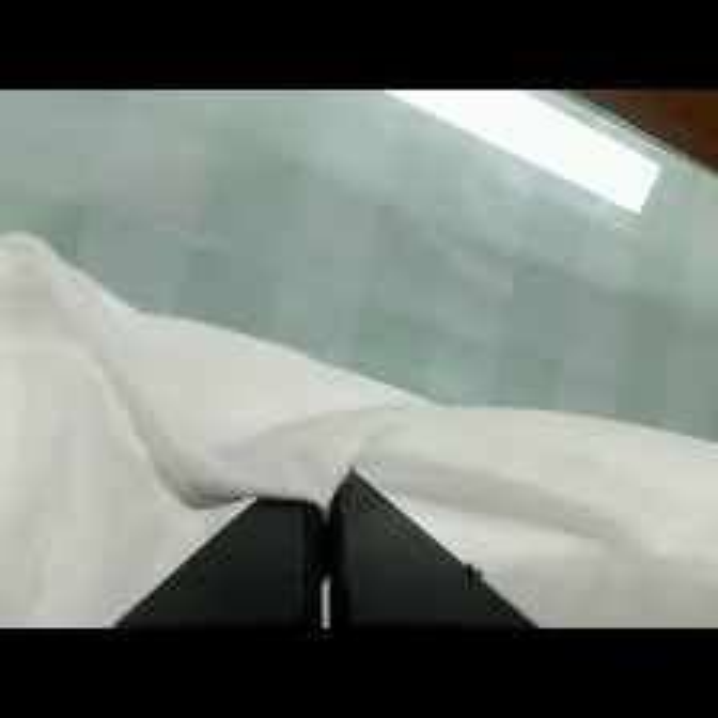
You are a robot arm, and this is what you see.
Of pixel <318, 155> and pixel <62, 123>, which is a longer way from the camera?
Pixel <318, 155>.
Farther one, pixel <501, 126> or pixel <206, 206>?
Pixel <501, 126>.
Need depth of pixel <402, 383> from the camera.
About 33.4 centimeters.
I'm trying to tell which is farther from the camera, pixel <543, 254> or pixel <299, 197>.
Pixel <543, 254>.
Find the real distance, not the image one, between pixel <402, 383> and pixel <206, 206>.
About 11.1 centimeters.
